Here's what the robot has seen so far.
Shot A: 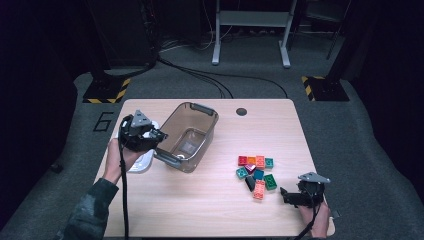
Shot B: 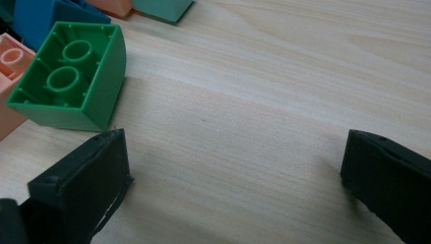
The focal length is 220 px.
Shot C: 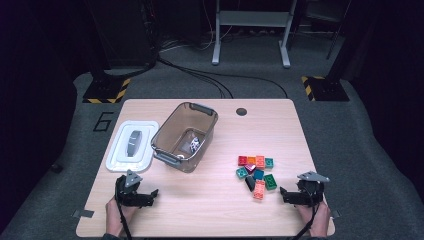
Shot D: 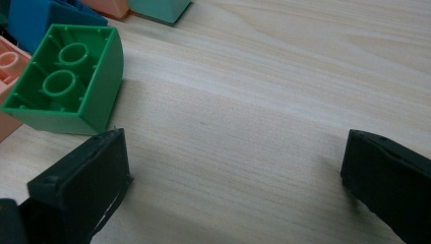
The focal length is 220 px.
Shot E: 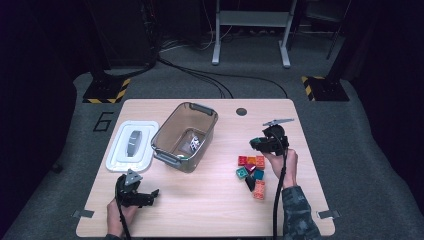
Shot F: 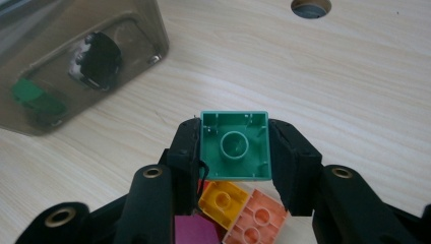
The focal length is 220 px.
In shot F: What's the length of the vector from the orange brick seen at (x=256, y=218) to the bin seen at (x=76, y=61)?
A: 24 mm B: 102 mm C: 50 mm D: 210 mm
D
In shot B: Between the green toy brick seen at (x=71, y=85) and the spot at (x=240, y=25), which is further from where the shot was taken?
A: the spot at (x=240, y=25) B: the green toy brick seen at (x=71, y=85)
A
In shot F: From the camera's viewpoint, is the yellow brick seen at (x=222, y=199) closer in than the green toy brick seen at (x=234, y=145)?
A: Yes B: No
B
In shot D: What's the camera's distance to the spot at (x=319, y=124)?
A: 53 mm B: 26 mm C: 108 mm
C
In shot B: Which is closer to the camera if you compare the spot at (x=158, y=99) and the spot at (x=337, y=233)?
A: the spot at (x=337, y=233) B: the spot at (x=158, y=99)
A
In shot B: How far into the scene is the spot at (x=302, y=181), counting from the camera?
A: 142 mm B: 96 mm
B
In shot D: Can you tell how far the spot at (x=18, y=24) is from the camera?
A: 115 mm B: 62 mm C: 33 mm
A
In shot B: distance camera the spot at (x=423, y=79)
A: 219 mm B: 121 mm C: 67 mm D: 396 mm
B
